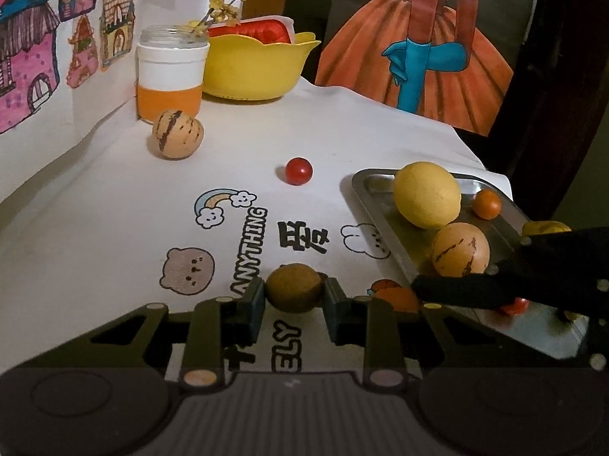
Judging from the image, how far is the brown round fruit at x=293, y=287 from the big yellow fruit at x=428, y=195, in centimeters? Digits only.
14.3
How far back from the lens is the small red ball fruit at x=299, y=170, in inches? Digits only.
10.8
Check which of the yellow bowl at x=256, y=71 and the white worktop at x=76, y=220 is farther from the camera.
yellow bowl
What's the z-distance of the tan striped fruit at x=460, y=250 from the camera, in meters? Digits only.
0.196
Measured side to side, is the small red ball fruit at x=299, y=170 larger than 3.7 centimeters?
No.
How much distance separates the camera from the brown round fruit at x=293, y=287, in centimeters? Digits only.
15.0
